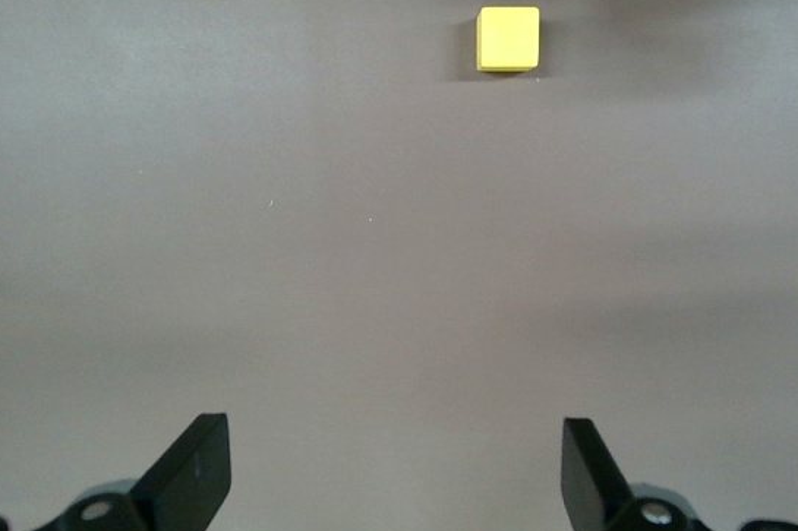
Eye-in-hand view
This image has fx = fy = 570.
is the block thinner than 4 inches across
(Y/N) Answer: Y.
